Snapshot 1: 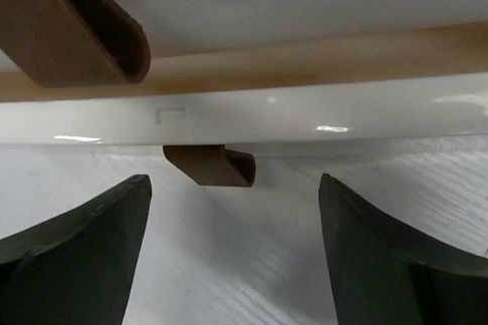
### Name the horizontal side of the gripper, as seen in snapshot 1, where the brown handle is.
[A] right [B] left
B

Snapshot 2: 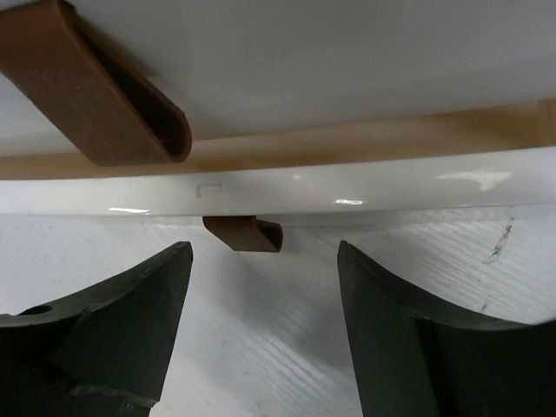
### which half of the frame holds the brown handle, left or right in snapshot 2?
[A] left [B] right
A

